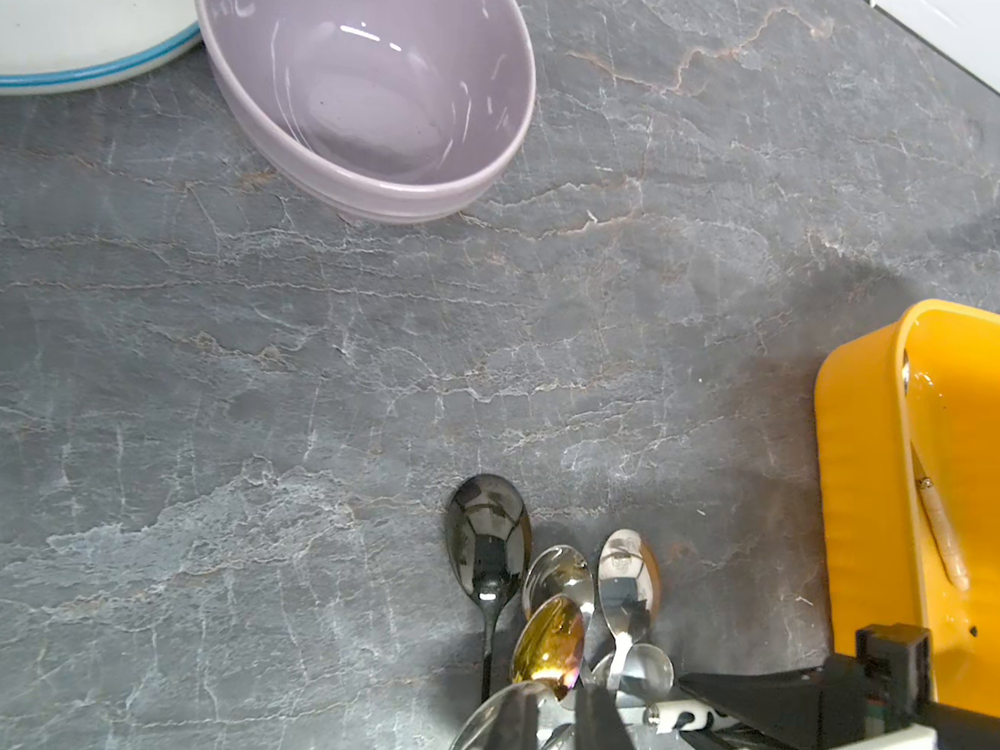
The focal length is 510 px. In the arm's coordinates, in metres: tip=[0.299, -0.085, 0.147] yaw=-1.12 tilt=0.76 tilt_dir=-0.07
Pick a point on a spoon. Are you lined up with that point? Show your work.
Spoon: pixel (491, 538)
Where the gripper would land, going straight down: (412, 599)
Offset right in the image ≈ 0.032 m
Offset up in the image ≈ 0.023 m
Image right, in the arm's axes = (cos(yaw), sin(yaw)) = (cos(-1.12), sin(-1.12)) = (0.436, -0.900)
Image up, in the arm's axes = (-sin(yaw), cos(yaw)) = (0.900, 0.436)
Move = offset right · image right + offset up · image up = 0.032 · (0.436, -0.900) + 0.023 · (0.900, 0.436) = (0.035, -0.019) m
Goal = tip + move = (0.299, -0.085) + (0.035, -0.019) = (0.334, -0.104) m
Length of the move = √(0.035² + (-0.019)²) = 0.040 m
Lined up (within 0.02 m)? 0.040 ≥ 0.02, so no
